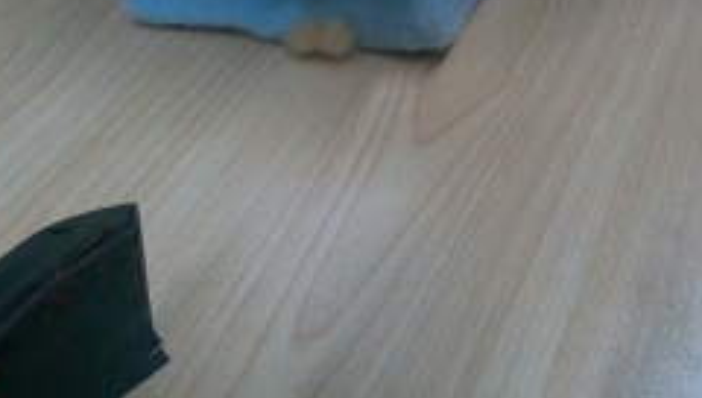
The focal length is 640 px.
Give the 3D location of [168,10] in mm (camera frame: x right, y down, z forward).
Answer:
(-54, -57, 196)

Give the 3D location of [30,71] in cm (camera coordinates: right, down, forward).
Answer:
(-9.4, -3.7, 19.3)

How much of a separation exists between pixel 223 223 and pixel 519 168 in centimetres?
7.1

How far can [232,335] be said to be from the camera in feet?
0.43

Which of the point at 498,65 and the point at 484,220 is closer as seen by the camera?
the point at 484,220

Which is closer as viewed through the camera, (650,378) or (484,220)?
(650,378)

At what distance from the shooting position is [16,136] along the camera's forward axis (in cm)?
17.6

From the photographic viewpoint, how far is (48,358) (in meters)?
0.06

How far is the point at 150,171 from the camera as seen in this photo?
0.534ft

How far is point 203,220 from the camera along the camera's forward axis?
15.1 cm

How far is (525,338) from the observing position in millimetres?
124

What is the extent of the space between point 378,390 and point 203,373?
0.04 meters

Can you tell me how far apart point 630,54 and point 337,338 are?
0.373ft

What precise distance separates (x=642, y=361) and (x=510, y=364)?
25 millimetres

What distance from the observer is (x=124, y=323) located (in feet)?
0.24

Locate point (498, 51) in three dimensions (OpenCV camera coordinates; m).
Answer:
(0.042, -0.042, 0.178)

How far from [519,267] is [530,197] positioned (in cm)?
2.0

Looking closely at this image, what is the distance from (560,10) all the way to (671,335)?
0.11 m

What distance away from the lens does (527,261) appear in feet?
0.44

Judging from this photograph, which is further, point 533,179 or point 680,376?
point 533,179

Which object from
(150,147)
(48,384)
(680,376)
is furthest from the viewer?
(150,147)

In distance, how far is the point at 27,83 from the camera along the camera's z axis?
18.9cm

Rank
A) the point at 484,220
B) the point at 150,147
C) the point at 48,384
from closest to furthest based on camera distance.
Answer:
1. the point at 48,384
2. the point at 484,220
3. the point at 150,147
